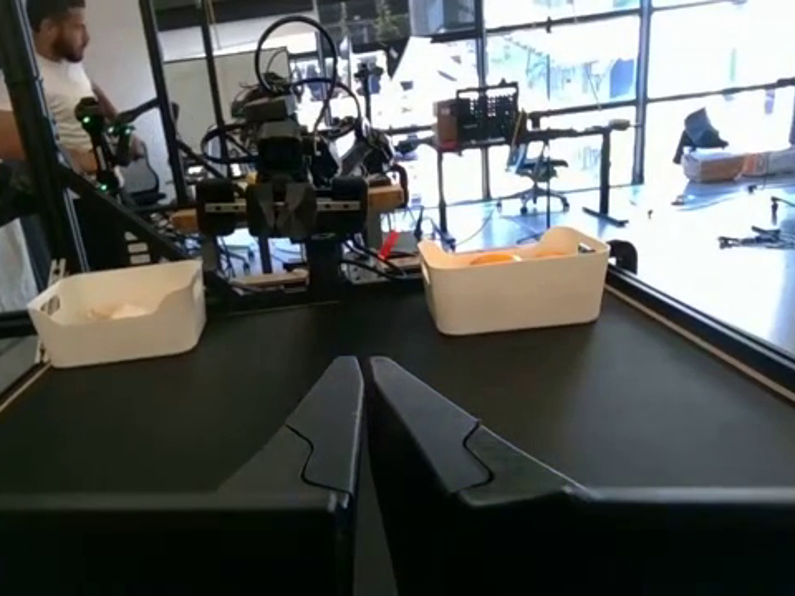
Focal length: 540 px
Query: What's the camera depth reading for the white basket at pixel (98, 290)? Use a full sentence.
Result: Relative to the camera, the white basket at pixel (98, 290) sits at a depth of 29 inches.
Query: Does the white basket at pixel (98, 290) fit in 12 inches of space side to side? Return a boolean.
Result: True
